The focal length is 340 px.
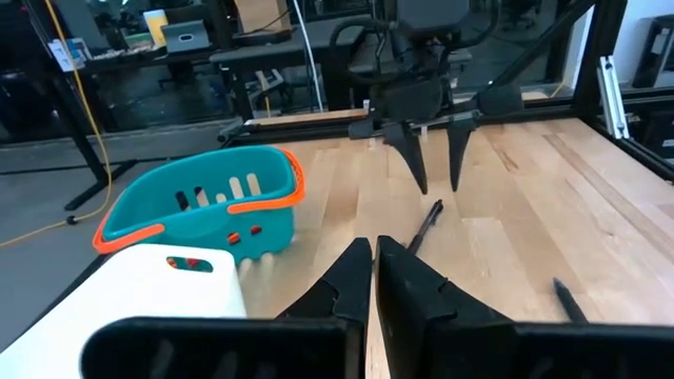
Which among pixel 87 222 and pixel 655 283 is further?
pixel 87 222

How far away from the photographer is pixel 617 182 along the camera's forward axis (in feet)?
1.56

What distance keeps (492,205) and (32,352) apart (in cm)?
50.7

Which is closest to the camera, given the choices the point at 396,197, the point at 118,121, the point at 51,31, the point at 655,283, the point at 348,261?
the point at 348,261

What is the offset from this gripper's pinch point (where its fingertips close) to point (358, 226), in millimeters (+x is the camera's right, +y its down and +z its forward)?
(15, 27, 358)

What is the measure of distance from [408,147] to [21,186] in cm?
350.7

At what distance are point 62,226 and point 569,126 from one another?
8.706 ft

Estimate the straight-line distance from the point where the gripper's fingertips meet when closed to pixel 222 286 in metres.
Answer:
0.24

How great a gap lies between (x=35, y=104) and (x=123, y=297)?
13.373 feet

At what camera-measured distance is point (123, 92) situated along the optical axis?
3.36 meters

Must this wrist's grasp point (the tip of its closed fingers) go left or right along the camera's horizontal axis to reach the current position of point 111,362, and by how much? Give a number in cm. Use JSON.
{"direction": "left", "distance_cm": 3.4}

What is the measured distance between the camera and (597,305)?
1.045ft

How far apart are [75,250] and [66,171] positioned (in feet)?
4.59

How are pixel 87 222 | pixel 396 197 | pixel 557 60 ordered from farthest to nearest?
pixel 557 60, pixel 87 222, pixel 396 197

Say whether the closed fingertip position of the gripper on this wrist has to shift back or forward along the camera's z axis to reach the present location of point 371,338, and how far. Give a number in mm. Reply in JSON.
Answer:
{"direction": "forward", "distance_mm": 212}

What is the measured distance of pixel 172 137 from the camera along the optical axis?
317.3 cm

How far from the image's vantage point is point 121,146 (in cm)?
312.0

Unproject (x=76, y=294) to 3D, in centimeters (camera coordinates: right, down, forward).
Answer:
(-23.6, 9.1, 30.1)

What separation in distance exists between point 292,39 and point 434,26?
877 millimetres

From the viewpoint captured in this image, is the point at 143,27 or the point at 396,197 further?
the point at 143,27

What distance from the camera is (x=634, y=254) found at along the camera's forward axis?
365 mm

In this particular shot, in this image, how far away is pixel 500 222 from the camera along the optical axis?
0.44 metres

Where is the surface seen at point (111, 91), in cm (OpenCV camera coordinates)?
(-227.9, -101.4, 335.9)

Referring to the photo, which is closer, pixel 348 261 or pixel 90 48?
pixel 348 261

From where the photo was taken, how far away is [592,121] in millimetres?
640

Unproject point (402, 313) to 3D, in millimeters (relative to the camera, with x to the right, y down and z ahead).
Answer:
(13, 26, 73)

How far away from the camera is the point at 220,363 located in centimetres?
3.6
